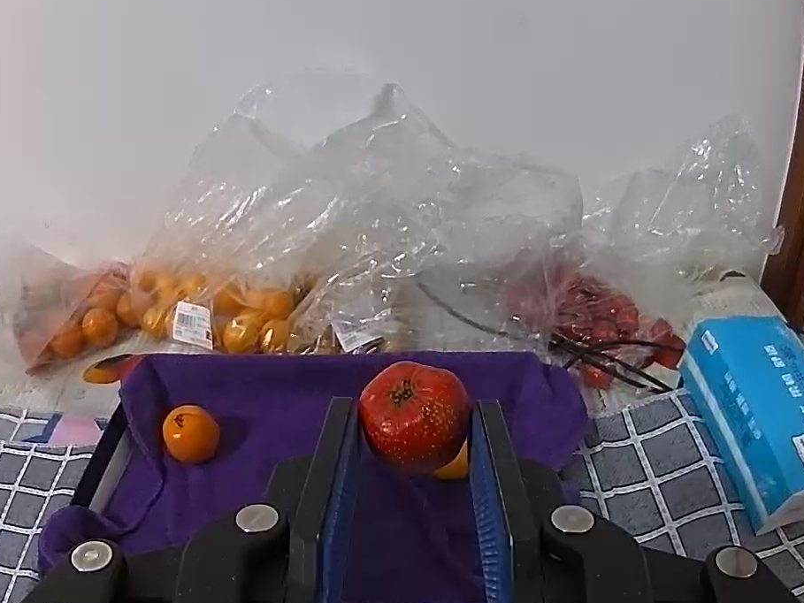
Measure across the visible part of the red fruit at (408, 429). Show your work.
Physical size ≈ 2.2 cm
Endpoints: (400, 465), (425, 365)
Apparent size = sqrt((425 - 400)^2 + (465 - 365)^2) = 103 px
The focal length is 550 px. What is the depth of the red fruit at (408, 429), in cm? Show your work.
Distance from the camera = focal length * physical size / apparent size = 550 * 2.2 / 103 = 11.7 cm
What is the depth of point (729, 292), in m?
0.50
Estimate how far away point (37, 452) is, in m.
0.37
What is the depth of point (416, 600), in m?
0.28
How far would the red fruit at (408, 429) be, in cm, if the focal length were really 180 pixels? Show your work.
Distance from the camera = focal length * physical size / apparent size = 180 * 2.2 / 103 = 3.8 cm
